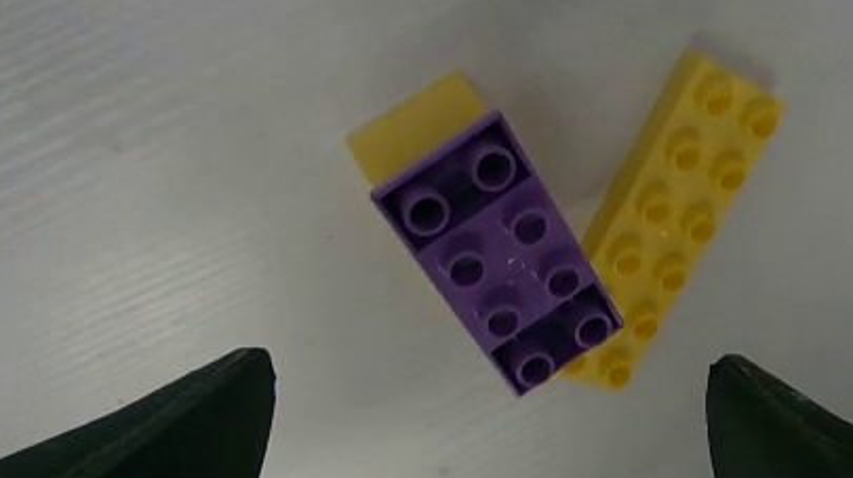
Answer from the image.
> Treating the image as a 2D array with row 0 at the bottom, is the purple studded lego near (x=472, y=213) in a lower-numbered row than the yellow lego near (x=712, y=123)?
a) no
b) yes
b
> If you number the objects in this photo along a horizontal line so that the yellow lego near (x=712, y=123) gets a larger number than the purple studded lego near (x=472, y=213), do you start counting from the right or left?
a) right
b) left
b
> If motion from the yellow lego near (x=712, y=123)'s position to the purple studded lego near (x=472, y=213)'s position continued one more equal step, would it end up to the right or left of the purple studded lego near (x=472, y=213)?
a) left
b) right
a
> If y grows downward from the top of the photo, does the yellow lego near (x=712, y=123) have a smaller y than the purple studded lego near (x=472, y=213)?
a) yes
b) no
a
